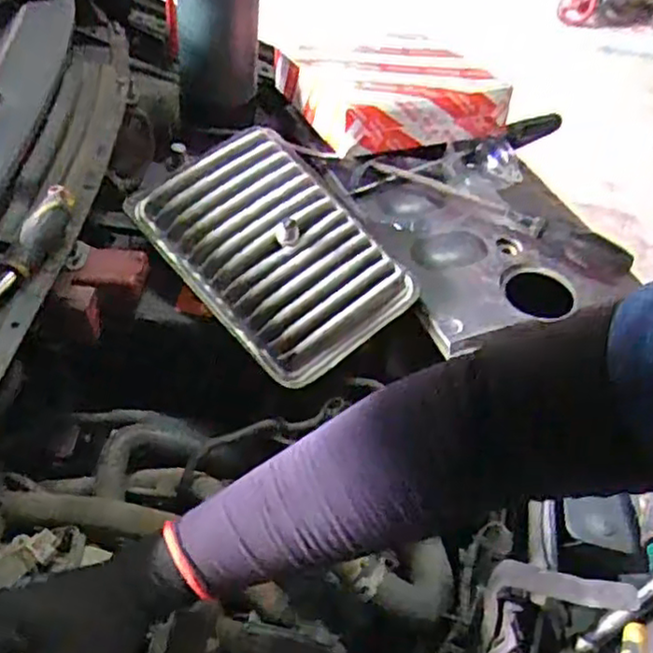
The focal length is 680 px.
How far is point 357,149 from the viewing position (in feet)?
2.360

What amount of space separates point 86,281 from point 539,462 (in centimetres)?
40.4

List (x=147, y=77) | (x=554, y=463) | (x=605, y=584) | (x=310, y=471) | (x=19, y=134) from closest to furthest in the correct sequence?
(x=554, y=463), (x=310, y=471), (x=605, y=584), (x=19, y=134), (x=147, y=77)

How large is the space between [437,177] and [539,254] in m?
0.131

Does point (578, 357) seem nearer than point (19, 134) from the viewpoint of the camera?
Yes

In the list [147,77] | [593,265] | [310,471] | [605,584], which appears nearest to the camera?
[310,471]

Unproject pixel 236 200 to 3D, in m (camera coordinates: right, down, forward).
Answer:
(-0.082, -0.109, 0.618)

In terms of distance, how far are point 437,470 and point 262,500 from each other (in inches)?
4.18

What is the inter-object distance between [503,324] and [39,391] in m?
0.460

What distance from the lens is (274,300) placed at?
588mm

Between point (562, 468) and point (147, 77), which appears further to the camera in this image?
point (147, 77)

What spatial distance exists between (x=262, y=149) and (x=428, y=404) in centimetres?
35.8

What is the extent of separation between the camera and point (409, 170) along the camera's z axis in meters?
0.738

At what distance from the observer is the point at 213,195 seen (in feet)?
2.035

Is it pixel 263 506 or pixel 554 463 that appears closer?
pixel 554 463

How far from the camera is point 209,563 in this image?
1.299 feet

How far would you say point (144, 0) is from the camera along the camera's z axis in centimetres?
87.9

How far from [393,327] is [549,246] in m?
0.175

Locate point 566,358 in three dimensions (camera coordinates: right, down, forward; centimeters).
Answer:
(12.3, 1.9, 37.5)

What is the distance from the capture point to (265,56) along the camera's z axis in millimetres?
888

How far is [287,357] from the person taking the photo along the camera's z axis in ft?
1.920

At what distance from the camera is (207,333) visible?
0.612m

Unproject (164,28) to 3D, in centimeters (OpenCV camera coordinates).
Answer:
(-20.3, -36.2, 87.8)
